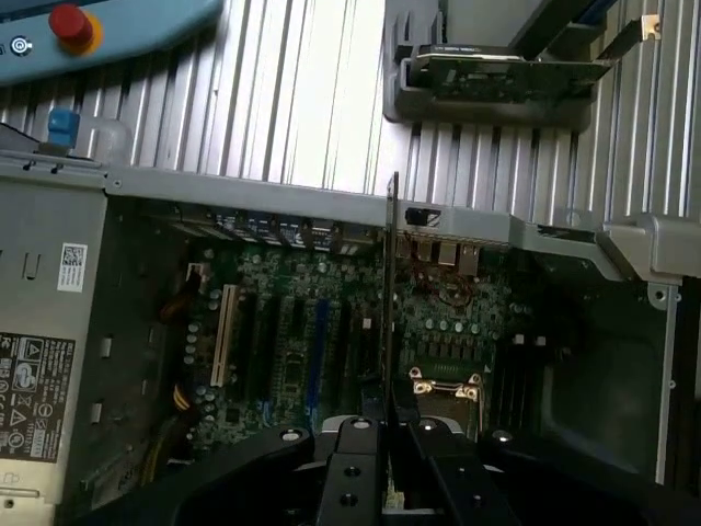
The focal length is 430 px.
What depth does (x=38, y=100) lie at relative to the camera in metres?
0.388

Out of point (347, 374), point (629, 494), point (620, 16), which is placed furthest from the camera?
point (620, 16)

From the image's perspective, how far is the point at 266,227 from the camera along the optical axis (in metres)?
0.289

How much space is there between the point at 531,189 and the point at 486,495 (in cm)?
39.0

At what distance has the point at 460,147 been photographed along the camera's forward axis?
0.415 meters

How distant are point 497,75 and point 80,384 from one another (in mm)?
373

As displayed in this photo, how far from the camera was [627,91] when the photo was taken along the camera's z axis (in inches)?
17.00

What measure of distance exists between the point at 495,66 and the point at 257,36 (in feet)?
0.727

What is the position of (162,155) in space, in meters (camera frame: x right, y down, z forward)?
(-0.171, -0.103, 0.392)

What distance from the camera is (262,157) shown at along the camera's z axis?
40.0cm

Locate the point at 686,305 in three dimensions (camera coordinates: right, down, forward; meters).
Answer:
(0.197, 0.022, 0.249)

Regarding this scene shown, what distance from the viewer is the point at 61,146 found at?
240 millimetres

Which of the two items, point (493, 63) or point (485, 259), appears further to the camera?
point (485, 259)

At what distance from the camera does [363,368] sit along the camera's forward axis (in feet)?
1.250

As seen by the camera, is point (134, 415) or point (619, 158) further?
point (619, 158)

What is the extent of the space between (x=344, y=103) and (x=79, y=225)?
0.864ft

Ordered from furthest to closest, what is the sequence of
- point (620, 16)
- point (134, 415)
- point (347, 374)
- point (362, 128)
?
point (620, 16) → point (362, 128) → point (347, 374) → point (134, 415)

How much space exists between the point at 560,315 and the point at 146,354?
13.35 inches

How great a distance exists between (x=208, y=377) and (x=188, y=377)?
1.7 cm

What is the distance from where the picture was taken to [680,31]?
0.441 meters

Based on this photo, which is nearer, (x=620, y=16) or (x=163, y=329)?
(x=163, y=329)

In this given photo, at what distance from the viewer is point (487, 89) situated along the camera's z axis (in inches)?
14.99

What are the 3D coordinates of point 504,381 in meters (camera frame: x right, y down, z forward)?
(0.140, 0.103, 0.389)
